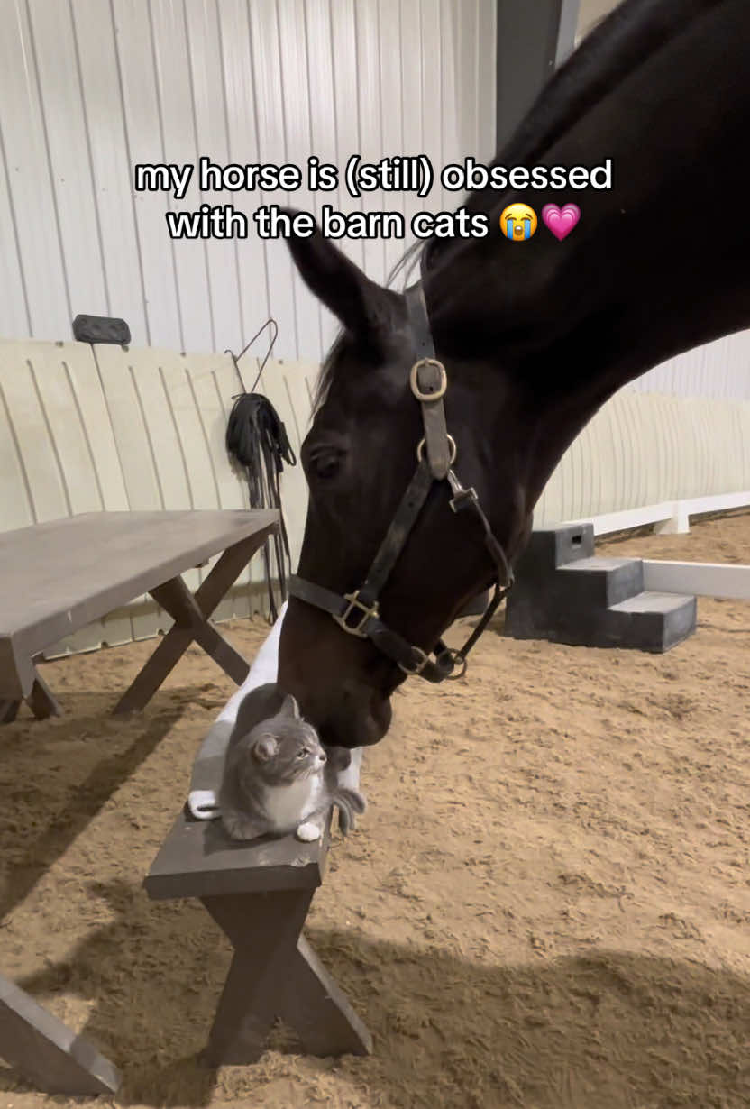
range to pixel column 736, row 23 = 85.7 cm
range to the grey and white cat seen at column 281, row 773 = 95.4 cm
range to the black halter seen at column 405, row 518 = 99.5 cm
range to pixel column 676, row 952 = 121.7 cm
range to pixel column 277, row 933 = 99.6 cm
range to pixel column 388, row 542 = 100.7 cm
